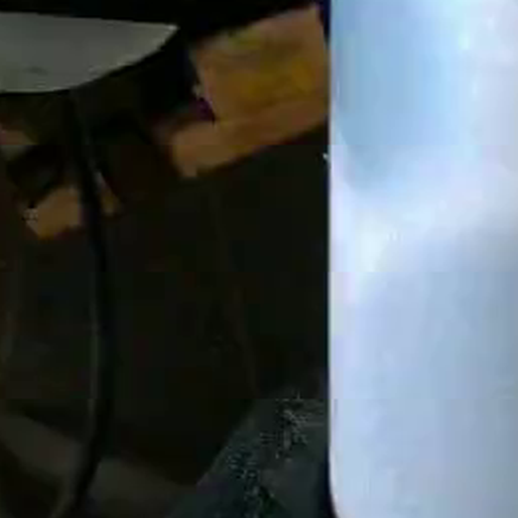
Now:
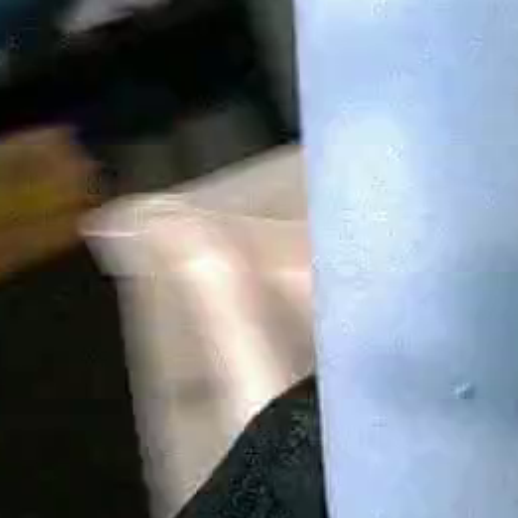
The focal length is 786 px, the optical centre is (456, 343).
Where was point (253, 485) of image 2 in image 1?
on the gripper
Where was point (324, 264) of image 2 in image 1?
moved
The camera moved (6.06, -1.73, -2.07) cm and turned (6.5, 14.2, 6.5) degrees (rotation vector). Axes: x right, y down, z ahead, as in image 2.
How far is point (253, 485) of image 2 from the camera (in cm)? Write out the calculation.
Match in image 1: it moves with the camera, so can't triangulate
Depth ≈ 7.4 cm
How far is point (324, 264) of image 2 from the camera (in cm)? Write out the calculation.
Match in image 1: it moved, so can't triangulate
Depth ≈ 6.3 cm
